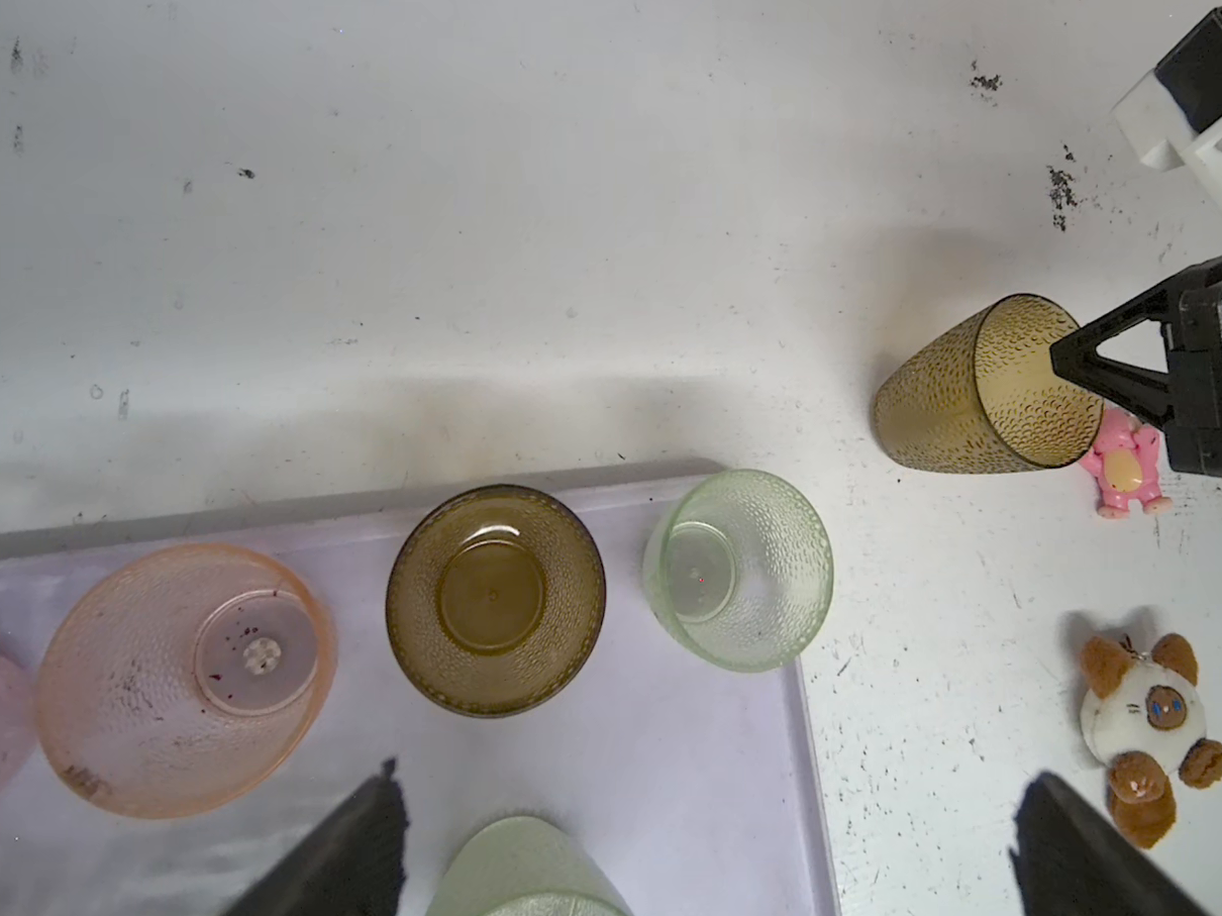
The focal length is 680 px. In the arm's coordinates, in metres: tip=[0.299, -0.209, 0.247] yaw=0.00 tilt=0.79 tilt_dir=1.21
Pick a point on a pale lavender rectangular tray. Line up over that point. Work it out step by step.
Pale lavender rectangular tray: pixel (56, 899)
Spot straight below the gripper: (550, 695)
Error right in the image ≈ -0.159 m
Error up in the image ≈ -0.065 m
Image right, in the arm's axes = (cos(yaw), sin(yaw)) = (cos(0.00), sin(0.00)) = (1.000, 0.000)
Image up, in the arm's axes = (-sin(yaw), cos(yaw)) = (0.000, 1.000)
Move = error right * image right + error up * image up = -0.159 * (1.000, 0.000) + (-0.065) * (0.000, 1.000) = (-0.159, -0.065) m
New position = tip + move = (0.299, -0.209) + (-0.159, -0.065) = (0.140, -0.274) m
Distance to move = sqrt((-0.159)^2 + (-0.065)^2) = 0.172 m
Lined up before moving (within 0.02 m)? 0.172 >= 0.02, so no
